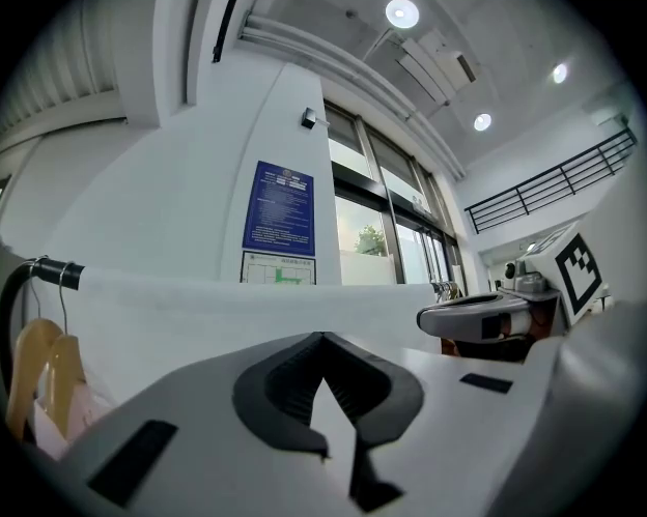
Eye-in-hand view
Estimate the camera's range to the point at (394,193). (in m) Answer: 1.79
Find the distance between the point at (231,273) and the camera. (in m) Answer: 0.49
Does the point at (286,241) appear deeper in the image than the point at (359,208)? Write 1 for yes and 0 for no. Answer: 0
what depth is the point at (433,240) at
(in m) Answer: 2.15
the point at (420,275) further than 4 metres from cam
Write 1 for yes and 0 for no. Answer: 0
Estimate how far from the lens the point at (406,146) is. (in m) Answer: 2.94
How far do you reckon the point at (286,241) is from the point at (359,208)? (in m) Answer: 1.17
